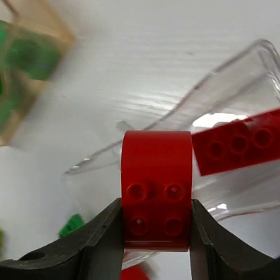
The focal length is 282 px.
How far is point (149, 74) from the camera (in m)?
0.231
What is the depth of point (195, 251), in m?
0.102
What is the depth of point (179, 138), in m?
0.132
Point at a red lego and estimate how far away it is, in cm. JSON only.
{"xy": [156, 188], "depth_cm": 12.6}
